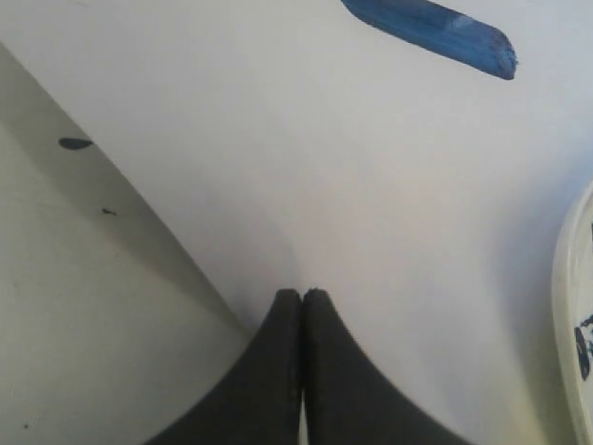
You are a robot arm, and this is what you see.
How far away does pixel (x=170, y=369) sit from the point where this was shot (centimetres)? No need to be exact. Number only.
11
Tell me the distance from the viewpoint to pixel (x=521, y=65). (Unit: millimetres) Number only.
217
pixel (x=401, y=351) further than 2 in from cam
Yes.
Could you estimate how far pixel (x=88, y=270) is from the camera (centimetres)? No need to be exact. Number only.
11
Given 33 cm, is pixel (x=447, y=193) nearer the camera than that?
Yes.
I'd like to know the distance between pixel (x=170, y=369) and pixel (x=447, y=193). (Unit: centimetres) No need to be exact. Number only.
11
